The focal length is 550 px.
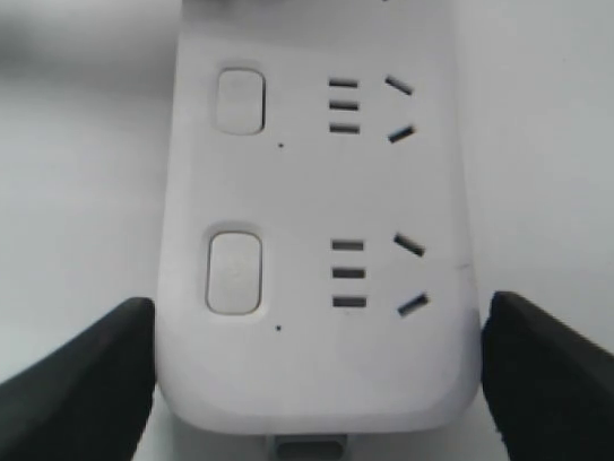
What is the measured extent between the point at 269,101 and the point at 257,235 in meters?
0.03

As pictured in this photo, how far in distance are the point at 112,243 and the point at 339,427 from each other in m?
0.07

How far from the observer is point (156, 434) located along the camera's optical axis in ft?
0.26

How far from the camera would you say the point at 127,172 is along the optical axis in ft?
0.50

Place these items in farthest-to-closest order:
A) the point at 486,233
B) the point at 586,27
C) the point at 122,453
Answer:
the point at 586,27
the point at 486,233
the point at 122,453

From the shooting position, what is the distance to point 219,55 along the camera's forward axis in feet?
0.44

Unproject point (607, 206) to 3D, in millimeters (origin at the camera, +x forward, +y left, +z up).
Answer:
(170, -92, 7)

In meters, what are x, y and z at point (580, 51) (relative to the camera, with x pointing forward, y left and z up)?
(0.186, -0.092, 0.060)

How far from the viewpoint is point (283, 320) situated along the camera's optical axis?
0.383 ft

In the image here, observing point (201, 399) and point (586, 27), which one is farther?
point (586, 27)

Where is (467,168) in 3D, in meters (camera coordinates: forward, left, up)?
(0.167, -0.049, 0.019)

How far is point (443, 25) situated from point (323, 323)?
86 mm

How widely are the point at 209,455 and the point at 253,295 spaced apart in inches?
1.75

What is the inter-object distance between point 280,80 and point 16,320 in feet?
0.28

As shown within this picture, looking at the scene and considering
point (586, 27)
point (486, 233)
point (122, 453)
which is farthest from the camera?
point (586, 27)

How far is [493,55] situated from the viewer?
18.1 cm

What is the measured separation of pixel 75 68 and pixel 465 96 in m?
0.12

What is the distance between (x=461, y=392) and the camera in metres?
0.10

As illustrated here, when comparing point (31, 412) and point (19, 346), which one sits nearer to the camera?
point (31, 412)

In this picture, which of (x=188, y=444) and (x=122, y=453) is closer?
(x=122, y=453)

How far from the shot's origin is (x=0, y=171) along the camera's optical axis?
0.486 feet

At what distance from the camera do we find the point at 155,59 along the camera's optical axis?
0.536ft

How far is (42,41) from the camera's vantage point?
0.16 m
